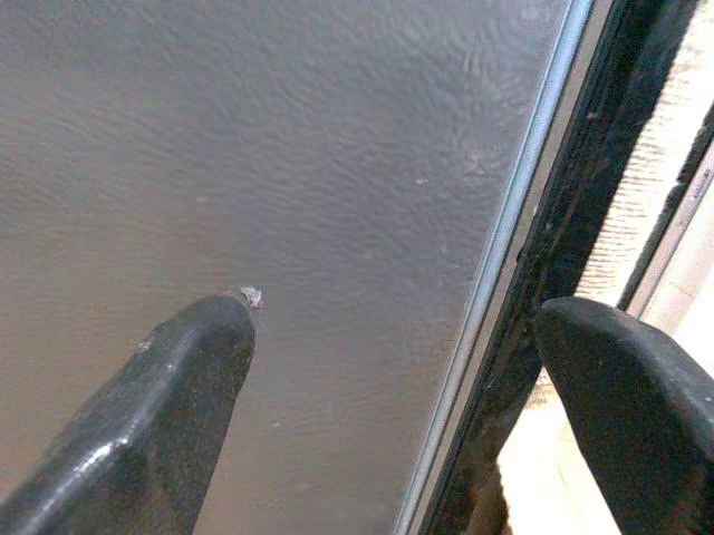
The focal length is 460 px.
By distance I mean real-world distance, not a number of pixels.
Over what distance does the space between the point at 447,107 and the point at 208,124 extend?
0.232ft

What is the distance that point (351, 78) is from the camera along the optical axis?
0.124 meters

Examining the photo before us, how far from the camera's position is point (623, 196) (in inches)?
5.38

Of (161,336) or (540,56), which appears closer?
(161,336)

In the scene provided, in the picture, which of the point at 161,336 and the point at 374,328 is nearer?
the point at 161,336

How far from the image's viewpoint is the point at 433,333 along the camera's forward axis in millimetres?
164

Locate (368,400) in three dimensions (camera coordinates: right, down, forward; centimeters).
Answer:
(0.2, 5.2, 17.9)

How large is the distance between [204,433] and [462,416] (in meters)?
0.136

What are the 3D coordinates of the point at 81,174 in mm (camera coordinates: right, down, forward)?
(-86, -29, 137)

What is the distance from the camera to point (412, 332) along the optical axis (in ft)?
0.536

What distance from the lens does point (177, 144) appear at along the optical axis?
0.438 feet

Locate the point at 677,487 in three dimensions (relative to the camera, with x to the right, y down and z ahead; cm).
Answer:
(4.2, 2.9, 6.0)

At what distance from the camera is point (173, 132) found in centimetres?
13.2

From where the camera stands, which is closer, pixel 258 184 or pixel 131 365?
pixel 131 365

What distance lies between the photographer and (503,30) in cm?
11.7

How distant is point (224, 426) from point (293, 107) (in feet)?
0.286

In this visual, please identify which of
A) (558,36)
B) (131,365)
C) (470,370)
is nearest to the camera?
(131,365)

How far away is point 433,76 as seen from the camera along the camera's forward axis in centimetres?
12.9

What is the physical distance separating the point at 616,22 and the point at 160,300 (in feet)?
0.521

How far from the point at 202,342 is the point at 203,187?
0.264ft

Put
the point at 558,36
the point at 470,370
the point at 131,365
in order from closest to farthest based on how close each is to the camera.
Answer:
the point at 131,365, the point at 558,36, the point at 470,370

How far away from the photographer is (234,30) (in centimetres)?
11.9

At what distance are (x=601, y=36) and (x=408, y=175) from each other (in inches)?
2.45
